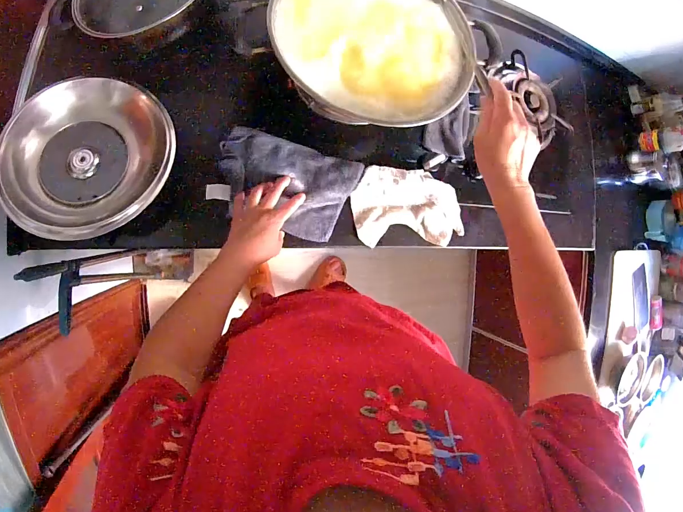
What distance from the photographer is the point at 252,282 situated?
1294 mm

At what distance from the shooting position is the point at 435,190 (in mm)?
607

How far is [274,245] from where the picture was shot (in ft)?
1.611

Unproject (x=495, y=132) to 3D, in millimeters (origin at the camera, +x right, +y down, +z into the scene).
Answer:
(175, -142, 358)

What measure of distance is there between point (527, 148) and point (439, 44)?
0.242m

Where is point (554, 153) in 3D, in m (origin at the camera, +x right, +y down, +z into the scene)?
(0.539, -0.261, 0.747)

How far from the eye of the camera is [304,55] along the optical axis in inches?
16.62

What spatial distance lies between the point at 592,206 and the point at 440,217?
50.6 cm

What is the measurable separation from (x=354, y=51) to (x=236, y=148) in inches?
9.29

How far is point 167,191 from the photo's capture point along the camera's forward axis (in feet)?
1.696

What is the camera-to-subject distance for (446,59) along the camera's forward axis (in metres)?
0.463

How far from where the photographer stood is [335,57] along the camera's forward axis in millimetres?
431

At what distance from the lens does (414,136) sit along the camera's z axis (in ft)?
1.987

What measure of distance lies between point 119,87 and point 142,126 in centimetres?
10.8

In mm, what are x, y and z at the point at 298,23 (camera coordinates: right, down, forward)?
(-63, -330, 418)

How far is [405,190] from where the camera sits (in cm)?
59.9
